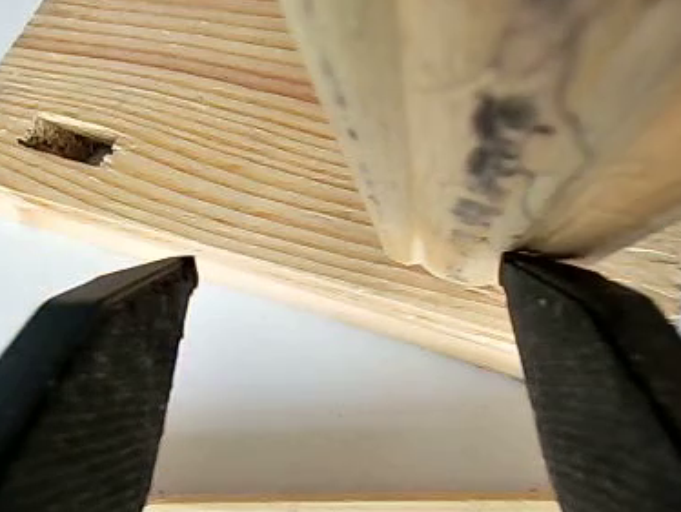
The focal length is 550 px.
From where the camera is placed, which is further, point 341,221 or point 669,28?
point 341,221

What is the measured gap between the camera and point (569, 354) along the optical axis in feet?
0.244

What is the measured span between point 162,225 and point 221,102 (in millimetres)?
46

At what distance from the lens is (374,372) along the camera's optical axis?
156mm

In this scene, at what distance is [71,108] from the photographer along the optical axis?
18.6cm

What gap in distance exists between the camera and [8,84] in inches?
7.70

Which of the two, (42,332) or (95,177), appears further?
(95,177)

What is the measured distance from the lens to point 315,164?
0.159 meters

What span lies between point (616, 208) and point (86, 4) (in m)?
0.209

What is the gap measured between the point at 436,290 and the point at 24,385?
0.314 feet

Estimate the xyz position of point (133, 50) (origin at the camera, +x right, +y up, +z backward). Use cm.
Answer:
(-7.4, 7.4, -19.3)

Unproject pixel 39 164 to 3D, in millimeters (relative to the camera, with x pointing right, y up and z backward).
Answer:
(-99, 30, -178)

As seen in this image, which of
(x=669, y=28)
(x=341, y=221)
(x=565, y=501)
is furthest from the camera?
(x=341, y=221)

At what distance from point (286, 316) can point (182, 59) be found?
96 millimetres

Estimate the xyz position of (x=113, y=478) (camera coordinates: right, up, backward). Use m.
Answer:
(-0.029, -0.028, -0.070)

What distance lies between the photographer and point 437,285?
0.449 ft

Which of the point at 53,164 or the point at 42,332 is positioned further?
the point at 53,164

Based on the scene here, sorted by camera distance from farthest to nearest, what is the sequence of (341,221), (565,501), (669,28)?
(341,221) > (565,501) > (669,28)

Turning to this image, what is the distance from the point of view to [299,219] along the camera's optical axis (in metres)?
0.152

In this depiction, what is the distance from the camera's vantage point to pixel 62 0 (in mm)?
211

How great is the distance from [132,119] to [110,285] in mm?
115

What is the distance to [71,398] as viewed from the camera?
62mm

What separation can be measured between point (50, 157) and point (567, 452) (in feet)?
0.567
